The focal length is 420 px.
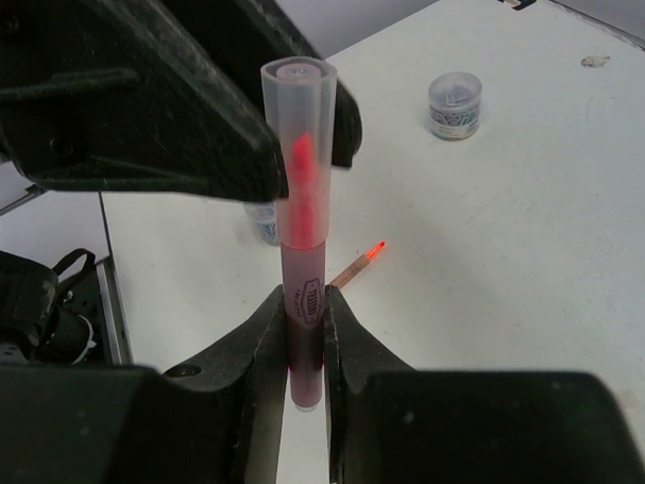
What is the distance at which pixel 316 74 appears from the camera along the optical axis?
0.075m

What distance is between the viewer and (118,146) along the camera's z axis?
0.102 meters

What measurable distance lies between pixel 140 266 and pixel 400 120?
0.374 meters

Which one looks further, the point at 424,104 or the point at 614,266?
the point at 424,104

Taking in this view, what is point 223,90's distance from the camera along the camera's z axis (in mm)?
76

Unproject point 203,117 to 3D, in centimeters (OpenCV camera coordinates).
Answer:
(-2.2, -2.3, 7.8)

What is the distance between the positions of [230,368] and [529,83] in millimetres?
569

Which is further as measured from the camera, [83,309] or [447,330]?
[83,309]

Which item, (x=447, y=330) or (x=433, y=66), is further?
(x=433, y=66)

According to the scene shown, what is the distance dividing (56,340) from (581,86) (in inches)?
25.59

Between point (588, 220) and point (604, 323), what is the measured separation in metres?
0.108

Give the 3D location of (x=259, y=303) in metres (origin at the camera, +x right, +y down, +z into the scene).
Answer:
(-0.066, 0.065, 0.441)

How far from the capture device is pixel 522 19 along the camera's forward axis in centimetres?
59.3

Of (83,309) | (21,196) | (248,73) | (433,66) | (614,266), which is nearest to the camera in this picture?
(248,73)

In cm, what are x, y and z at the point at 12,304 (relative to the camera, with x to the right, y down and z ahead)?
(-26.3, 5.3, 35.0)

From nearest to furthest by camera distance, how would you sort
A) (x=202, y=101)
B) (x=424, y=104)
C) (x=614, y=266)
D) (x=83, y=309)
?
(x=202, y=101) < (x=614, y=266) < (x=83, y=309) < (x=424, y=104)

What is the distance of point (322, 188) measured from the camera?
9.1cm

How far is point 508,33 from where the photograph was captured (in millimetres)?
582

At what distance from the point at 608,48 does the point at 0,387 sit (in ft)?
2.210

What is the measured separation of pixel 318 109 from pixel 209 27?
4.1 centimetres

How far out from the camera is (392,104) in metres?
0.560

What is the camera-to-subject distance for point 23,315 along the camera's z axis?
0.355 m

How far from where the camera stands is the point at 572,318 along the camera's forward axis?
0.357 meters
